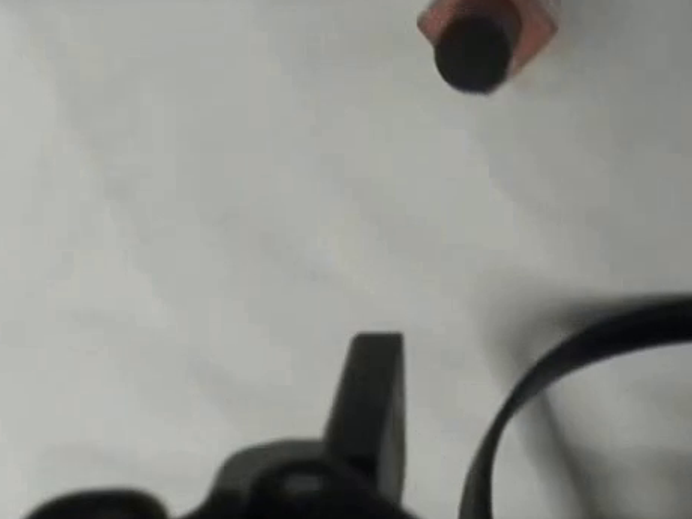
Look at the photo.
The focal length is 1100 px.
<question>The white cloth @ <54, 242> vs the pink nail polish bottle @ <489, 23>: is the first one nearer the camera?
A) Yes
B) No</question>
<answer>B) No</answer>
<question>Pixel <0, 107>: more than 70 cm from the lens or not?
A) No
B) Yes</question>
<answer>A) No</answer>
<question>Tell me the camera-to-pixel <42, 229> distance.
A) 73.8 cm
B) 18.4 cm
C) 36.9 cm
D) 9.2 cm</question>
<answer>C) 36.9 cm</answer>
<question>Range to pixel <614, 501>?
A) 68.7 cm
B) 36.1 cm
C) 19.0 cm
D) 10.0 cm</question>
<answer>B) 36.1 cm</answer>
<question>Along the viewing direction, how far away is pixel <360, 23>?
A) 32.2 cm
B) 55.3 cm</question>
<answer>A) 32.2 cm</answer>
